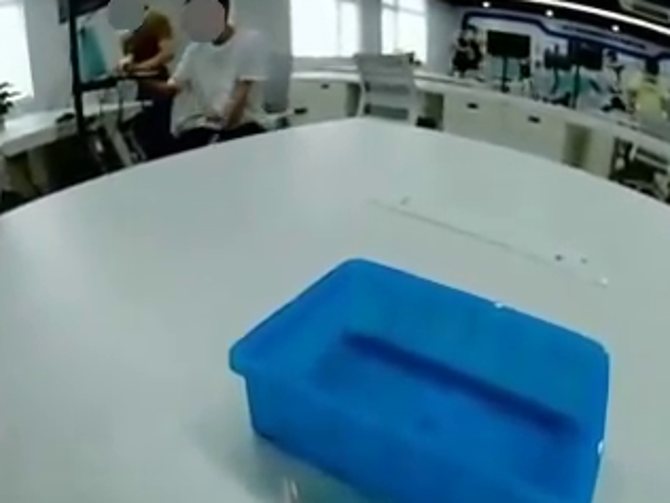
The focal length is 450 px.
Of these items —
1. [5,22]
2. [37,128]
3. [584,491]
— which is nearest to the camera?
[584,491]

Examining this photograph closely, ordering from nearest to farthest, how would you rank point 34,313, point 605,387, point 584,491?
point 584,491
point 605,387
point 34,313

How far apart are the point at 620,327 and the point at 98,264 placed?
0.481 meters

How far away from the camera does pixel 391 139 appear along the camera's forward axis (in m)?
0.923

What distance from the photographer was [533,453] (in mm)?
206

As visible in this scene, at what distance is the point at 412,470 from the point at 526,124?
8.484 feet

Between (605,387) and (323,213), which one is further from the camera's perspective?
(323,213)

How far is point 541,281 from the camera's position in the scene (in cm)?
38.9

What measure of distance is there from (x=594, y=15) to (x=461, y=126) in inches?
153.80

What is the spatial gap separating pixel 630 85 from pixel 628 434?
212.08 inches

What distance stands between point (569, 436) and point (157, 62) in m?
2.490

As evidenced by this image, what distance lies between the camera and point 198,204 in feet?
1.749

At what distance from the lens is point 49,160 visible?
2288mm

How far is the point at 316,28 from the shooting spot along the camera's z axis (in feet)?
17.375

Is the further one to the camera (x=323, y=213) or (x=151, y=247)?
(x=323, y=213)

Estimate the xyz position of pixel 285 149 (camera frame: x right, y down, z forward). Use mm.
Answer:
(-87, -188, 804)

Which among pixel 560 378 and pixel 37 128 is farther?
pixel 37 128

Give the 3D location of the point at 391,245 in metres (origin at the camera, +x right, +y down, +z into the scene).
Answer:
(0.055, -0.007, 0.437)

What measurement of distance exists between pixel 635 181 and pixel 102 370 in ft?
16.200

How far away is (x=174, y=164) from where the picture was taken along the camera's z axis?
2.389 feet

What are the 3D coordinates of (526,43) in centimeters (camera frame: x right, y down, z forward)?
(227.0, -251.5, 454.0)

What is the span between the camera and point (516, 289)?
0.370 metres

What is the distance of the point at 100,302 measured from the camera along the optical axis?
32.7 cm
